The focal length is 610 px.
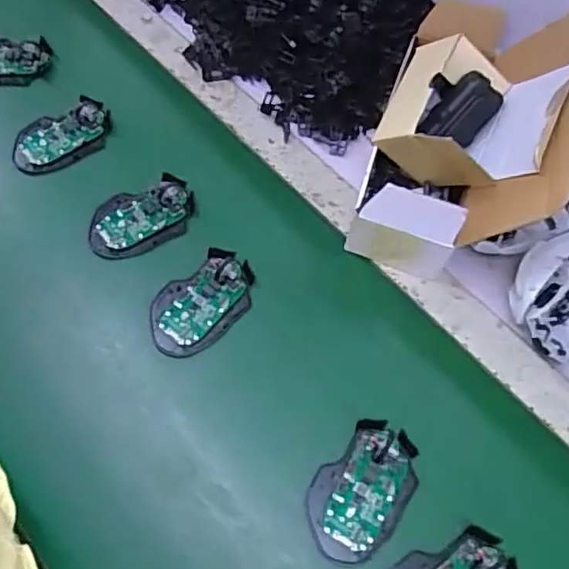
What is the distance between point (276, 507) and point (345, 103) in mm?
427

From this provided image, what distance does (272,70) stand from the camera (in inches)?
27.13

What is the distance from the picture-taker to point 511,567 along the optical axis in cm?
52.0

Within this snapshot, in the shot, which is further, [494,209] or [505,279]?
[505,279]

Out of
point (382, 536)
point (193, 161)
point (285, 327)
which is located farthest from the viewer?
point (193, 161)

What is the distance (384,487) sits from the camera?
0.54 meters

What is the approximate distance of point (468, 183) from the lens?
583mm

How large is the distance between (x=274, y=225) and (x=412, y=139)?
0.17m

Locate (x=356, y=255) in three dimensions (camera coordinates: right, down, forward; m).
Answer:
(0.074, -0.033, 0.635)

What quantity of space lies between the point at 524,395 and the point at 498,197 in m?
0.19

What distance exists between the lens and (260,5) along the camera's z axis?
2.312 ft

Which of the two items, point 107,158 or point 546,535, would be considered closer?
point 546,535

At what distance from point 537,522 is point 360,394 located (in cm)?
17.3

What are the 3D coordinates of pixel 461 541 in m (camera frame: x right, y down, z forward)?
(0.143, 0.206, 0.528)

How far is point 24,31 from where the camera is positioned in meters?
0.72

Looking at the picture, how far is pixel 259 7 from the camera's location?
27.68 inches

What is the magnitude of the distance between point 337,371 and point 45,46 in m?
0.52

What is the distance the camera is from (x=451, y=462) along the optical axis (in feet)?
1.81

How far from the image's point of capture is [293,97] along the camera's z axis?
27.22 inches

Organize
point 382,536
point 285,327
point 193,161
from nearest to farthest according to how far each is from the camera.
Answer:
point 382,536 < point 285,327 < point 193,161

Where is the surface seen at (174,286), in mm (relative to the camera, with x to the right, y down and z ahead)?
(-109, 0, 600)

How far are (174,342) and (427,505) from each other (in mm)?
262
